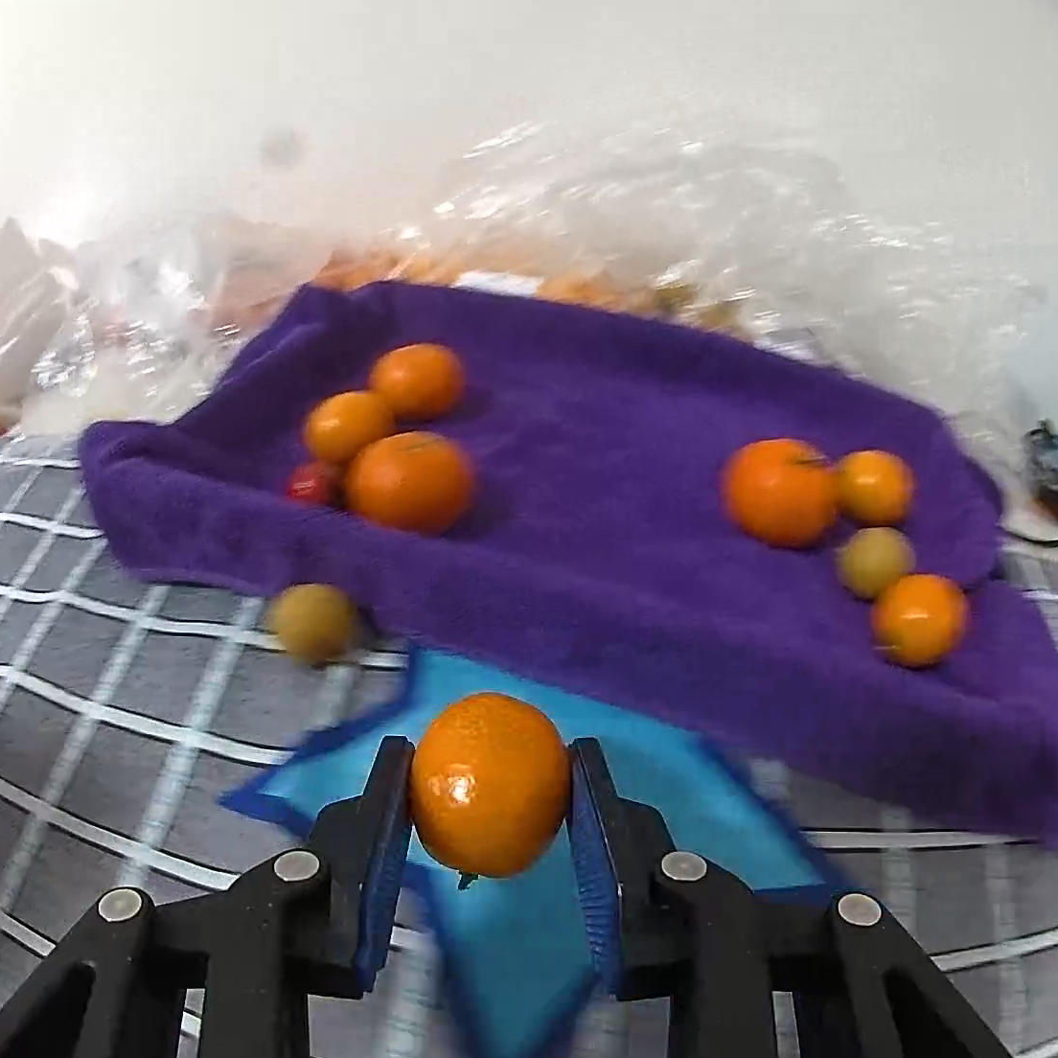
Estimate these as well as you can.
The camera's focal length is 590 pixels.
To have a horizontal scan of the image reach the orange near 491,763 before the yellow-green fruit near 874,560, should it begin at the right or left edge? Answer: left
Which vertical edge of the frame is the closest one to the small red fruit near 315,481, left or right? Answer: left
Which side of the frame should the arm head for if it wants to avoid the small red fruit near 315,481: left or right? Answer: right
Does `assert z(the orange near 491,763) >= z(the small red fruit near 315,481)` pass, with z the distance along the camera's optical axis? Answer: no
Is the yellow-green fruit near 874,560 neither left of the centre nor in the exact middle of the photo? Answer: yes
